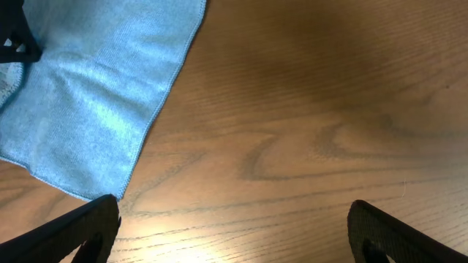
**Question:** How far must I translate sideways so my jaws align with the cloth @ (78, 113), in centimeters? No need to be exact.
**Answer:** For the cloth @ (78, 113): 18 centimeters left.

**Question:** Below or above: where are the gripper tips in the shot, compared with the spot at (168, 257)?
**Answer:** In the shot, the gripper tips are above the spot at (168, 257).

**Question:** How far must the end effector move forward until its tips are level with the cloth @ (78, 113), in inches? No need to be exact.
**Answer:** About 7 inches along the axis.

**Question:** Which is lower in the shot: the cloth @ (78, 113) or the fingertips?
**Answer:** In the shot, the fingertips appear lower than the cloth @ (78, 113).

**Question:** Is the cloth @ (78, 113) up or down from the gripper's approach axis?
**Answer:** It's down.

